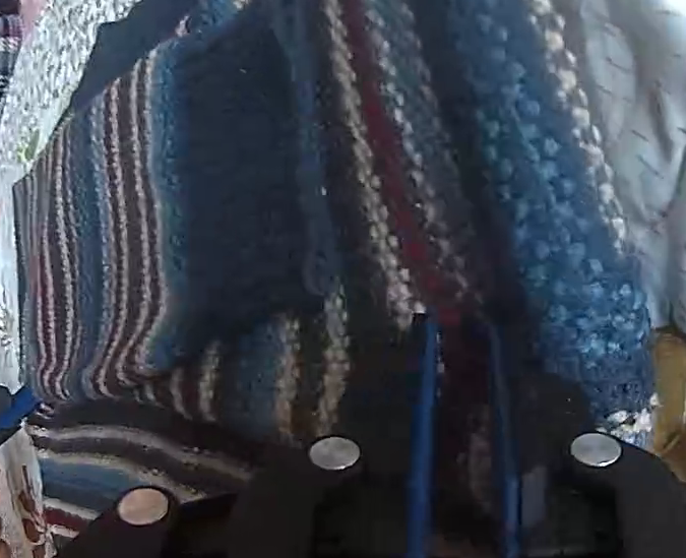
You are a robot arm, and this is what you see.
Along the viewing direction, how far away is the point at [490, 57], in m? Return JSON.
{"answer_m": 0.103}
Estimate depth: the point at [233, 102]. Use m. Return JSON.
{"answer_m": 0.183}
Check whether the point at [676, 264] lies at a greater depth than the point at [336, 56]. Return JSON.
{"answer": false}
